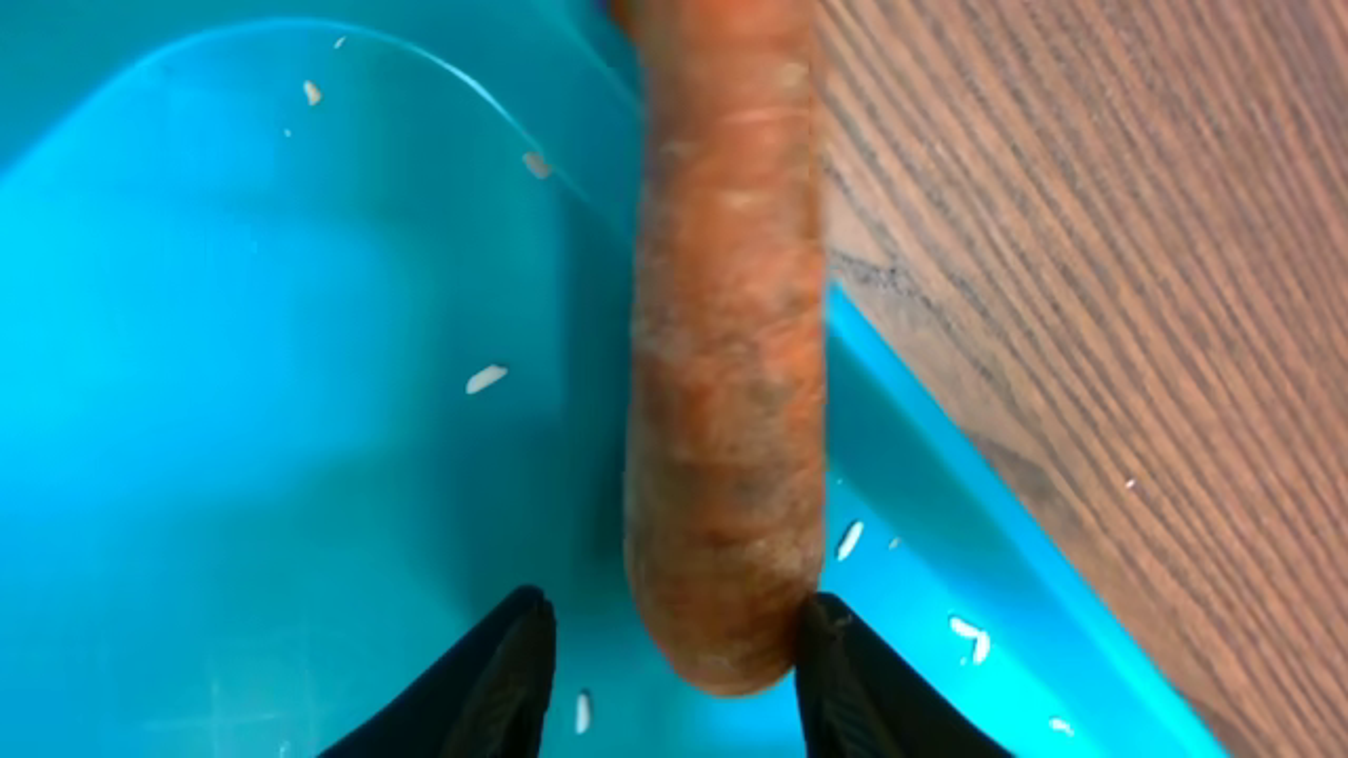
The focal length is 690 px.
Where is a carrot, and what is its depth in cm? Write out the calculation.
Location: (725, 316)
Endpoints: (633, 349), (825, 344)
Span in the image = sqrt((825 - 633)**2 + (349 - 344)**2) = 192 px
Real span ~ 2.4 cm
Depth = focal length * real span / span in the image = 690 * 2.4 / 192 = 8.6 cm
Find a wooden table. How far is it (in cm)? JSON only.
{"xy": [1054, 316], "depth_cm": 12.3}
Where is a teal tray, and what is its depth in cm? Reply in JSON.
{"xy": [251, 380], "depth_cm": 9.5}
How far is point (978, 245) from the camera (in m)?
0.118
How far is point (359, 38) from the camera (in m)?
0.091
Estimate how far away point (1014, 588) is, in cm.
12.0
